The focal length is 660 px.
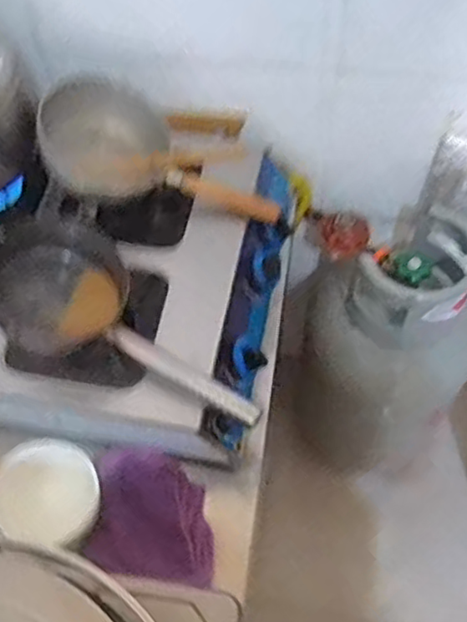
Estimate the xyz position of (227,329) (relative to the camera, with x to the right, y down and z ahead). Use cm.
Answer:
(-0.8, 2.6, 85.2)

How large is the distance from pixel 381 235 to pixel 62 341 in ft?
2.05

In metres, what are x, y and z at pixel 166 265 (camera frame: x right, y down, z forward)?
(-0.089, -0.058, 0.890)

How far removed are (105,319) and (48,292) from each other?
0.09 meters

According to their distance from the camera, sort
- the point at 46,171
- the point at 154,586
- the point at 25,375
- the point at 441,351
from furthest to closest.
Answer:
the point at 441,351 > the point at 46,171 > the point at 25,375 > the point at 154,586

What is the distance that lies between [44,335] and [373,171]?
61.0cm

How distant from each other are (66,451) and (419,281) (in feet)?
1.92

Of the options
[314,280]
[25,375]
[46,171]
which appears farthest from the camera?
[314,280]

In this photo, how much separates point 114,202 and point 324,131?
0.36 meters

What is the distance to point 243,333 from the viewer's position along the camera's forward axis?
33.91 inches

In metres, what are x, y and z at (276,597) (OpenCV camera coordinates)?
(0.093, 0.608, 1.323)

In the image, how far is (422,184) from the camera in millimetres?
1117

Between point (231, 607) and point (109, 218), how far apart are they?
549 millimetres

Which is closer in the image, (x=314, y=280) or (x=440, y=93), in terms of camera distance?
(x=440, y=93)

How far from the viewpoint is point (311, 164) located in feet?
3.68

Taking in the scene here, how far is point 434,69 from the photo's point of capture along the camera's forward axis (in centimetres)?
97.3

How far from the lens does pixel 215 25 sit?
0.99m

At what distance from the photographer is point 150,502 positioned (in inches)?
32.39

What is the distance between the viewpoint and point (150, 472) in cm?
83.3

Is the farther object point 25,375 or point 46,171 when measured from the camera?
point 46,171

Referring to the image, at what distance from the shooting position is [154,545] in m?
0.81

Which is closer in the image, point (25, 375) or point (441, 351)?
point (25, 375)

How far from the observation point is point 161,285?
34.70 inches
